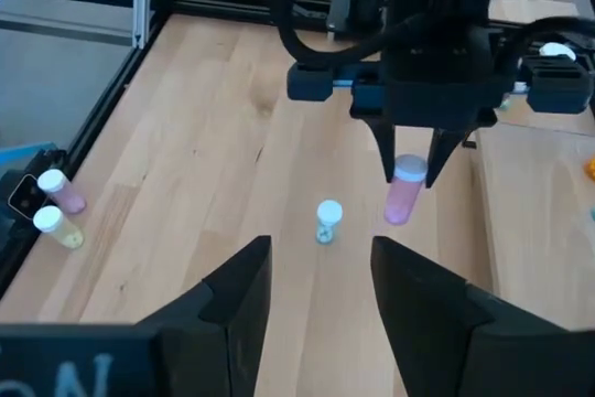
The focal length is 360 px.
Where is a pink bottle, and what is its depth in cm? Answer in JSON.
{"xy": [404, 196], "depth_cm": 28.8}
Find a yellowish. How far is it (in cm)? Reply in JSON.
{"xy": [55, 226], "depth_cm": 36.6}
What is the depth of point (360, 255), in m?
0.414
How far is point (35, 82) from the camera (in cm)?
172.0
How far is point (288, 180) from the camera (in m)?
0.468
